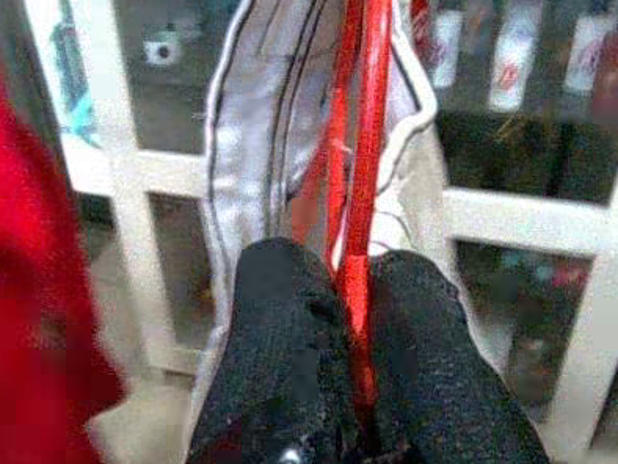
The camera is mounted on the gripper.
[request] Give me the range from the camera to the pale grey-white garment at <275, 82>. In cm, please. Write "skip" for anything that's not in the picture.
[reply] 14.5
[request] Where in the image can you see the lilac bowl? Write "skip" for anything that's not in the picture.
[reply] skip
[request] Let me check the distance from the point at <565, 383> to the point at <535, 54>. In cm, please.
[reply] 46.0
